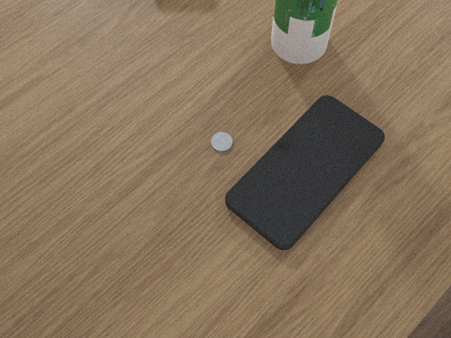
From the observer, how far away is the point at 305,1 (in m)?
0.48

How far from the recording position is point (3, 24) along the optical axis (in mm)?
585

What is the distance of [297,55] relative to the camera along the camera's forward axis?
543 millimetres

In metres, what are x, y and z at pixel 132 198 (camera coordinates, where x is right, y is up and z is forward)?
(-0.085, -0.027, 0.489)

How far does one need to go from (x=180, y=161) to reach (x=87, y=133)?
99mm

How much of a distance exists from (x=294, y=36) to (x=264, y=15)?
0.264 feet

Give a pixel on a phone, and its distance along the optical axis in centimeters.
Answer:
(304, 171), 49.0 centimeters

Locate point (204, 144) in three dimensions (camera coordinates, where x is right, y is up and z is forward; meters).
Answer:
(-0.020, 0.024, 0.513)

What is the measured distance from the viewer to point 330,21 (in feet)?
1.69

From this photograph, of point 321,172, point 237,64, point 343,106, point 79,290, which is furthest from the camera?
point 237,64

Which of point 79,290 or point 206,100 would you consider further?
point 206,100

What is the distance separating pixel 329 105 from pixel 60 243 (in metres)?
0.28

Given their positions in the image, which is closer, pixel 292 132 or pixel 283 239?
pixel 283 239

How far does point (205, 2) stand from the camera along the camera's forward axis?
0.60m

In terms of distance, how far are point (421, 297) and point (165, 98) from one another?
0.30 m

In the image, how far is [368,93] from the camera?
0.54m

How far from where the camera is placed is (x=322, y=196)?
47.8cm

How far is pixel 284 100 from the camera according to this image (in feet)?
1.76
